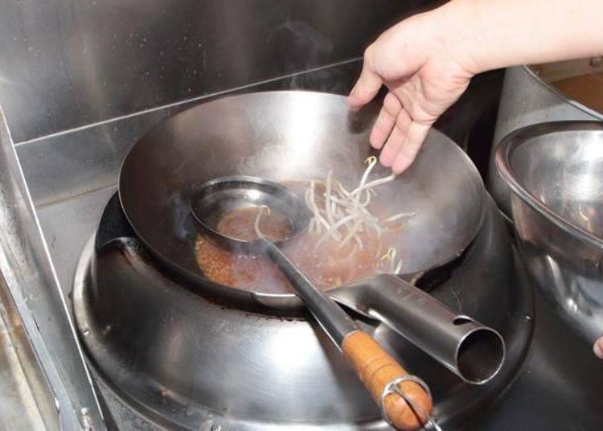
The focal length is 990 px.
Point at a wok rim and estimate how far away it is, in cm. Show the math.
Position in the image: (291, 296)
Edge pixels: (127, 219), (484, 206)
Size in pixels = √((484 - 127)² + (219 - 206)²) = 357 px
Actual size ≈ 31.3 cm
Depth = focal length × actual size / size in pixels = 990 × 31.3 / 357 = 86.8 cm
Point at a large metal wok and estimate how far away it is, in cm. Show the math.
Position in the image: (293, 156)
Edge pixels: (125, 166), (482, 188)
Size in pixels = √((482 - 125)² + (188 - 166)²) = 358 px
Actual size ≈ 39.1 cm
Depth = focal length × actual size / size in pixels = 990 × 39.1 / 358 = 108.1 cm
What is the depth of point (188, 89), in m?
1.185
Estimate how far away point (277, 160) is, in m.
1.145
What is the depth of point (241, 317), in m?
0.883
